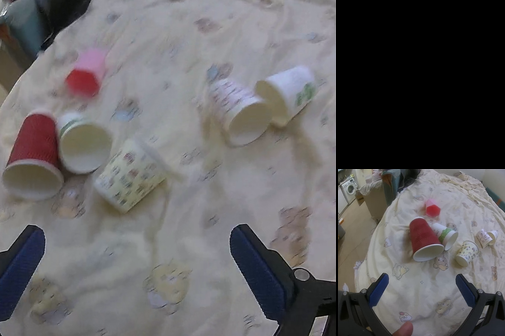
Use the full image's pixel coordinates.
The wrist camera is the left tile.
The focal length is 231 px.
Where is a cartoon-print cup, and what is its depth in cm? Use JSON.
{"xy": [132, 171], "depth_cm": 24.3}
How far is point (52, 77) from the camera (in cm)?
43.3
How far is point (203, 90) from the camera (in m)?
0.340
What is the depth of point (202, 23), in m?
0.439
